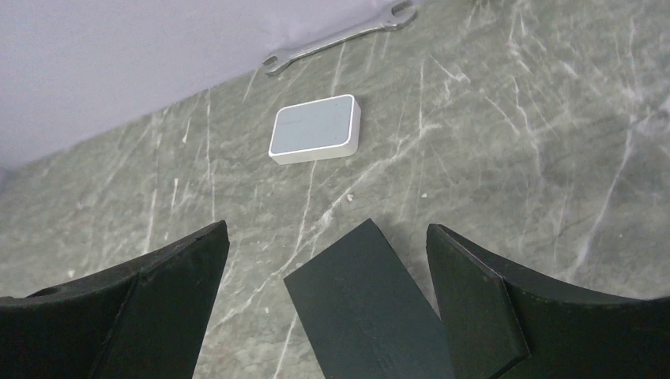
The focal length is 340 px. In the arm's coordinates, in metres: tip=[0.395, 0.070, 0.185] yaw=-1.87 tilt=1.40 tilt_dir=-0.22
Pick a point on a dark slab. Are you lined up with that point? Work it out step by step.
Dark slab: pixel (368, 317)
Going straight down, the gripper lands at: (409, 297)
Offset right in the image ≈ -0.035 m
Offset up in the image ≈ -0.013 m
Image right, in the arm's axes = (cos(yaw), sin(yaw)) = (cos(-1.87), sin(-1.87)) = (-0.295, -0.956)
Image up, in the arm's axes = (-sin(yaw), cos(yaw)) = (0.956, -0.295)
Move = offset right * image right + offset up * image up = -0.035 * (-0.295, -0.956) + (-0.013) * (0.956, -0.295) = (-0.002, 0.037) m
Goal = tip + move = (0.395, 0.070) + (-0.002, 0.037) = (0.393, 0.107) m
Distance to move = sqrt((-0.002)^2 + 0.037^2) = 0.037 m
Lined up (within 0.02 m)? 0.037 >= 0.02, so no
